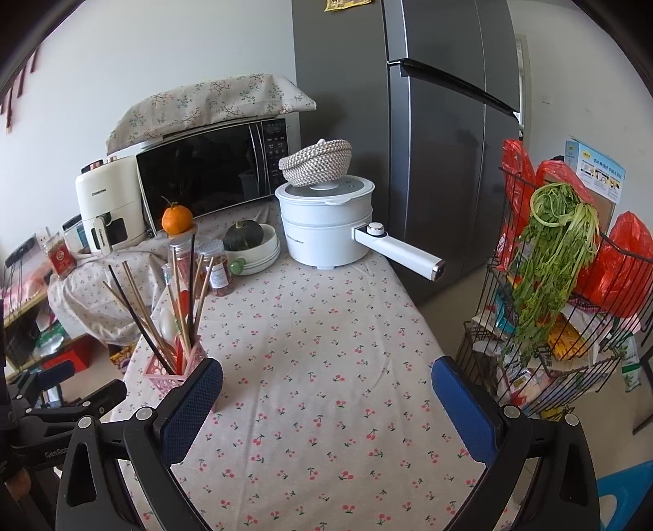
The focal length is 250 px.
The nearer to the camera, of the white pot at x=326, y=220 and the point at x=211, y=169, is the white pot at x=326, y=220.
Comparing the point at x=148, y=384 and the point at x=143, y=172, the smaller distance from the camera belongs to the point at x=148, y=384.
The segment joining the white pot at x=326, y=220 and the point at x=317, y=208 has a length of 0.034m.
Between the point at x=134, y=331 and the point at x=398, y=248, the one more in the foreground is the point at x=398, y=248.
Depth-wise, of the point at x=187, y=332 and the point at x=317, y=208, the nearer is the point at x=187, y=332.
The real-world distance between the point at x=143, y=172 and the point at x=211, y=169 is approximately 0.199m.
